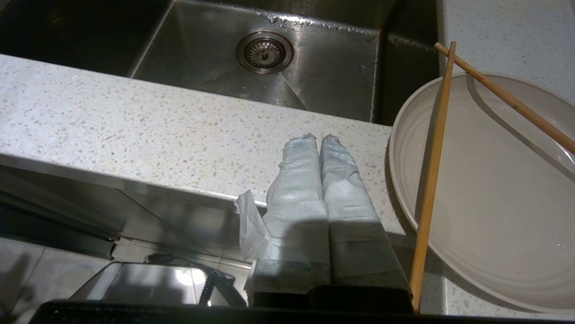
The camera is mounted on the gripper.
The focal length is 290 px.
depth at pixel (482,299) (centimeters)	20.3
camera-to-pixel (520,300) distance (centimeters)	18.1
range to pixel (141,21) (centimeters)	55.9
Euclidean distance pixel (482,299) to pixel (141,21) (centimeters)	66.9
